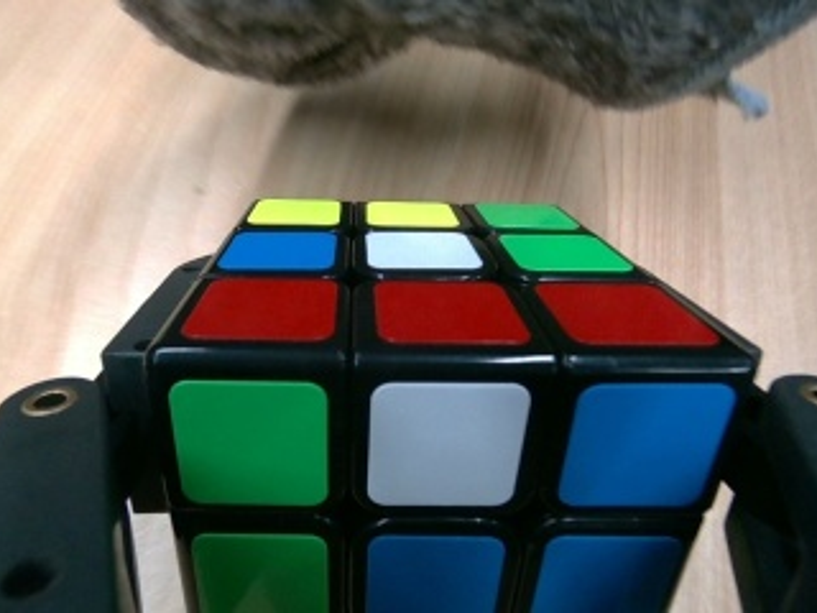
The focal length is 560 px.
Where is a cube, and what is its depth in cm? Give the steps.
Location: (437, 384)
Endpoints: (151, 406), (739, 406)
Size in pixels = 739 - 151 = 588 px
Real size ≈ 6.8 cm
Depth = focal length * real size / size in pixels = 560 * 6.8 / 588 = 6.5 cm
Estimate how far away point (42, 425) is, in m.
0.064
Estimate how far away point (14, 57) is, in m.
0.211
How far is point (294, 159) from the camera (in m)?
0.178
